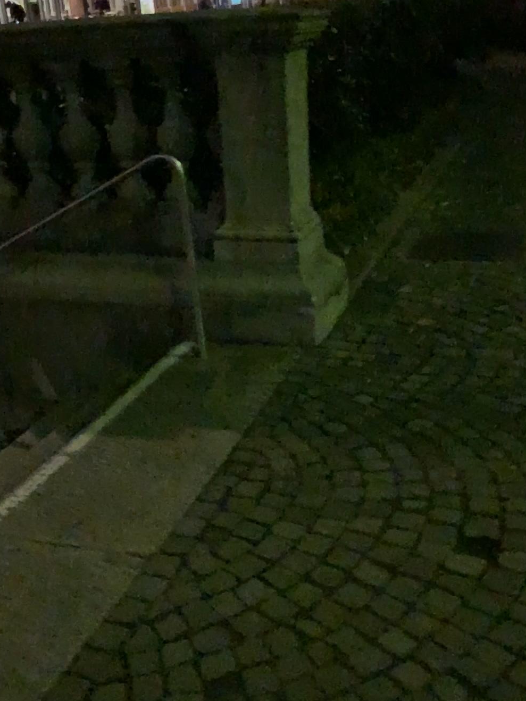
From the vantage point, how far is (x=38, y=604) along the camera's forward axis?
229cm

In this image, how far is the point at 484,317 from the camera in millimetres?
4139

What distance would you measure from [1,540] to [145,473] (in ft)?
1.78

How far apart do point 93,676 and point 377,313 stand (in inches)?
106

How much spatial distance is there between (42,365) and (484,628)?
3031 millimetres

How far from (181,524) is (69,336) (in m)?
2.02

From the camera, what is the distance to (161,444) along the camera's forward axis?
3.13m

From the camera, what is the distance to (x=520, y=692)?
6.10ft

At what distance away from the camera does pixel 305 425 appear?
3215 millimetres

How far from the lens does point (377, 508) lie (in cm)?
263

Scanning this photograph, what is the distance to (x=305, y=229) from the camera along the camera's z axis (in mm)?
3952

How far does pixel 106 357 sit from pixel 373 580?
2395 mm

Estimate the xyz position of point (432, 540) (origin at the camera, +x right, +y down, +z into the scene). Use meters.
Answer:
(0.50, 0.56, 2.44)

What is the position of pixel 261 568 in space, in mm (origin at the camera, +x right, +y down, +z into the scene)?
(-5, 621, 2378)

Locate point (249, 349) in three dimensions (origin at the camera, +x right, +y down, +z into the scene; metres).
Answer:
(-0.06, -0.01, 3.96)

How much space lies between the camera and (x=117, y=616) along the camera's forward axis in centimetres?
222

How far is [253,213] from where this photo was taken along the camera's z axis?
3.96 metres
